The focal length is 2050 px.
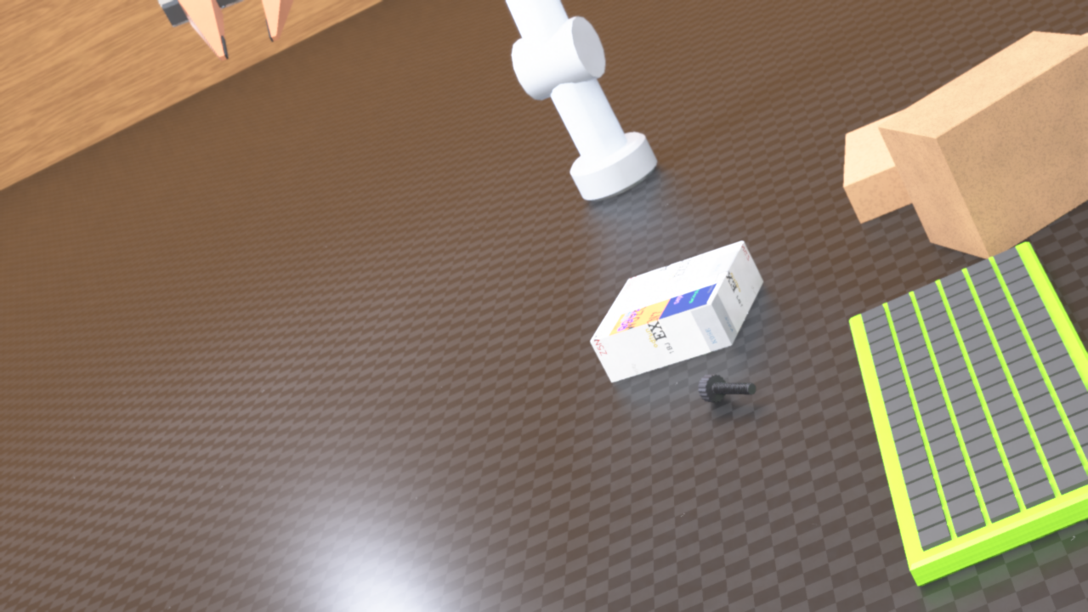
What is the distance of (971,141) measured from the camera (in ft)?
4.537

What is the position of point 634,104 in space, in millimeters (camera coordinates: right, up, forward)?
(100, 221, 2262)

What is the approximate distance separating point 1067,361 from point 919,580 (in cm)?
19.0

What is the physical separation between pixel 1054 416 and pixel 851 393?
212 millimetres

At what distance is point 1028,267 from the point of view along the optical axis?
1.328 meters

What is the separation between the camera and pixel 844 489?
1205mm

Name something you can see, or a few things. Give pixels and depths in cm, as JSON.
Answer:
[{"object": "box", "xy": [677, 312], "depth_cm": 149.2}]

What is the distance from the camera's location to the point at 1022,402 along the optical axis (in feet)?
3.798

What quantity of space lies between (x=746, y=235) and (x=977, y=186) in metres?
0.329

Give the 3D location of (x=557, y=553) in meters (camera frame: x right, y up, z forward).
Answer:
(0.008, -0.158, 1.314)

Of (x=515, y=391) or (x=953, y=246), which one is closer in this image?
(x=953, y=246)

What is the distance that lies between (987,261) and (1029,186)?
0.076 m

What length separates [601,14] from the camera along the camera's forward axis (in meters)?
2.795

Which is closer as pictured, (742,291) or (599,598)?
(599,598)

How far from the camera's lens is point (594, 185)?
197.8 cm

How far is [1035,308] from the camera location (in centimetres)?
125.9

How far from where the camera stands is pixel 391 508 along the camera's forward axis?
1522 millimetres

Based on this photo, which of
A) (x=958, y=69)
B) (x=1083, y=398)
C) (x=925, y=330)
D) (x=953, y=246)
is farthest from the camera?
(x=958, y=69)
